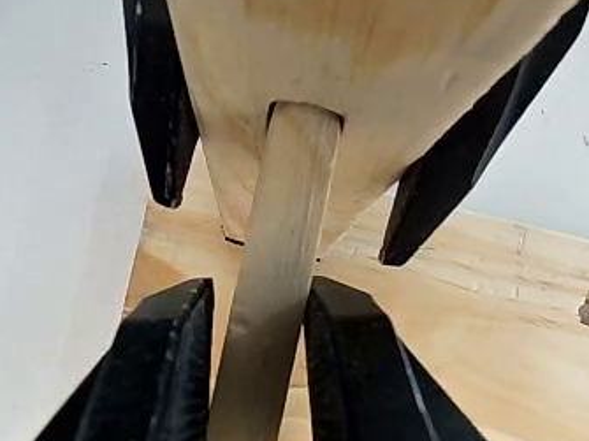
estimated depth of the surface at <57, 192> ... 0.21 m
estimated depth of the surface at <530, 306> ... 0.19 m
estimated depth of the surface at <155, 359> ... 0.07 m
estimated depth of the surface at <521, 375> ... 0.19 m
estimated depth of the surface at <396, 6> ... 0.06 m
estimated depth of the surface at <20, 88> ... 0.21 m
